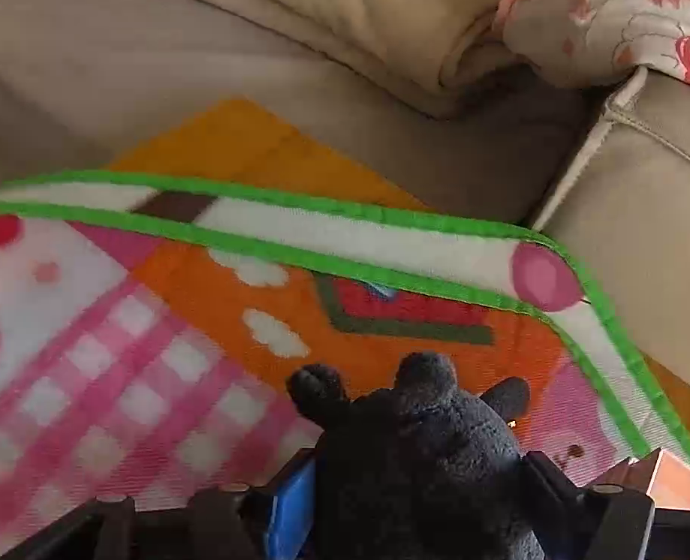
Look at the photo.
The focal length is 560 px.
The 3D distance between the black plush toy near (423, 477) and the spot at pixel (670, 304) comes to 23.4 centimeters.
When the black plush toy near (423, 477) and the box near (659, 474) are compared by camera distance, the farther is the box.
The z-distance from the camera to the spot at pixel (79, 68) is 47.5 centimeters.
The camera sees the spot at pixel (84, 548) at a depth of 7.5 centimeters.
